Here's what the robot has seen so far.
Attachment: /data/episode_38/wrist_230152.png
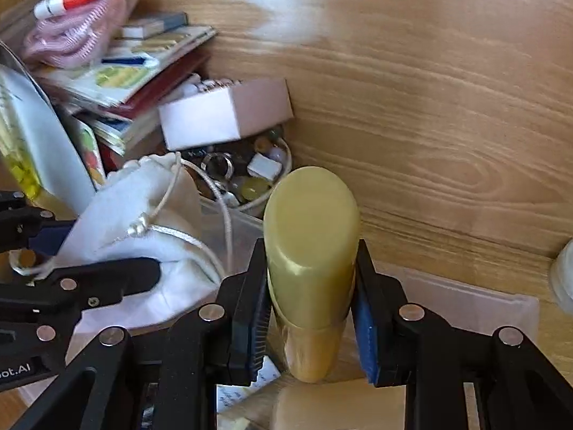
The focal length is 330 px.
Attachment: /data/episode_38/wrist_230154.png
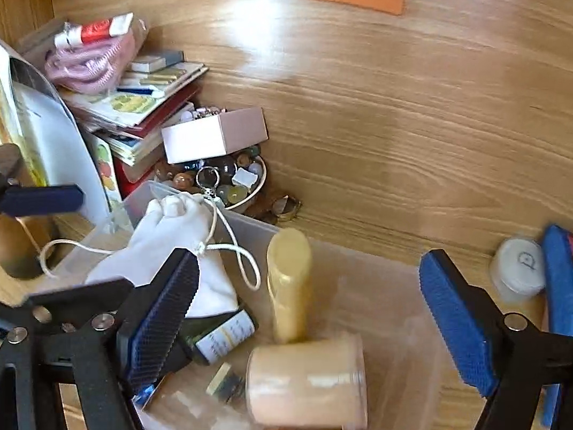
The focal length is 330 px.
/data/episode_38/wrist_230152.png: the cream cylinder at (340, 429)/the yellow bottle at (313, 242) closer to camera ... The yellow bottle
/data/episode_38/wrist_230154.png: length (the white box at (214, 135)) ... 3.9 in
